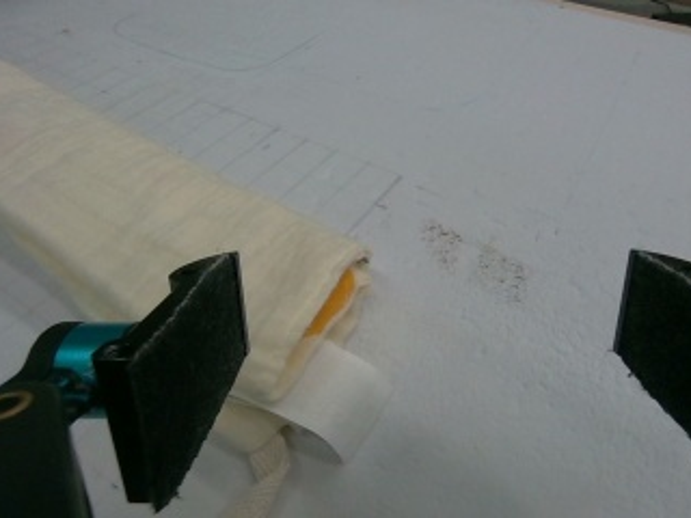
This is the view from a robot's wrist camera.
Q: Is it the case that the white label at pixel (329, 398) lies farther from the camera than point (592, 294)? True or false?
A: False
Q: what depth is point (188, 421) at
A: The distance between the lens and point (188, 421) is 7.9cm.
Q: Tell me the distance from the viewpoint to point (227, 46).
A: Point (227, 46) sits 33.0cm from the camera.
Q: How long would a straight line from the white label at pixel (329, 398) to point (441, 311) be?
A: The real-world distance between the white label at pixel (329, 398) and point (441, 311) is approximately 5.3cm.
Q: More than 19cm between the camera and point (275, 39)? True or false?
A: True
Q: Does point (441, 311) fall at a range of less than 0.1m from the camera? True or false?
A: False
